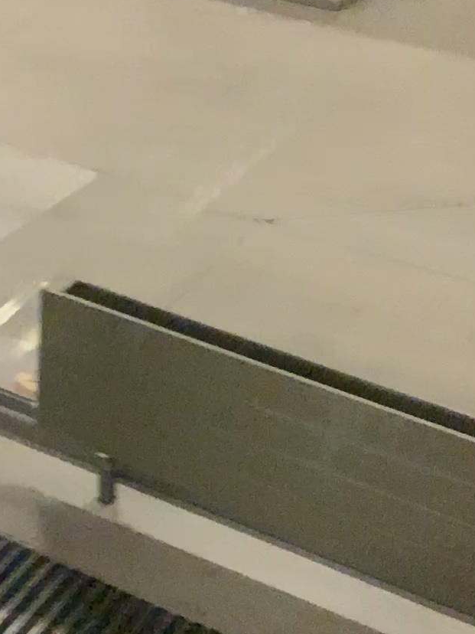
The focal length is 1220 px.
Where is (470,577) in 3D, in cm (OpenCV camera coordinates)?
(36, 40, 187)

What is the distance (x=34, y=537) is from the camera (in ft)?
6.71

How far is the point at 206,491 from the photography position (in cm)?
205

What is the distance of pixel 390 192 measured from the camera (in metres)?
3.43

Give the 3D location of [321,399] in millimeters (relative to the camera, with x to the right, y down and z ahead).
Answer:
(126, 125, 1835)

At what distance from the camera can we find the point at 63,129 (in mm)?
3553

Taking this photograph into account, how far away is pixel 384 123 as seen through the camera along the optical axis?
12.7 feet

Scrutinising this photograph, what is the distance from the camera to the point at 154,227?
10.2ft

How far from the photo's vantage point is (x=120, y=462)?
84.0 inches

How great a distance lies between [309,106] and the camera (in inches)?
155

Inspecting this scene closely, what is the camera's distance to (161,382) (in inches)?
76.7
